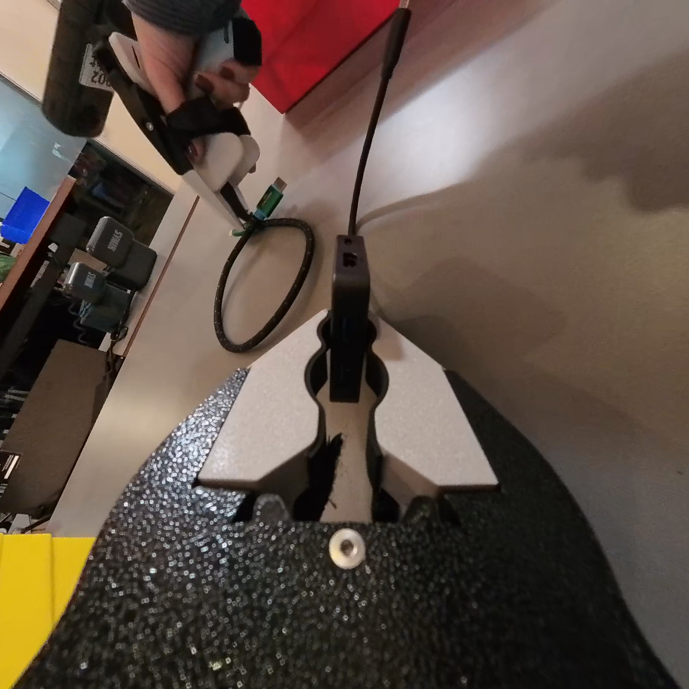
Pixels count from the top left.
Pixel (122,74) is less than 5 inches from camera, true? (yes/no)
No

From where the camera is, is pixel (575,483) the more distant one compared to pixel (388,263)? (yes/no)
No

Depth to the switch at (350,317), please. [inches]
4.2 inches

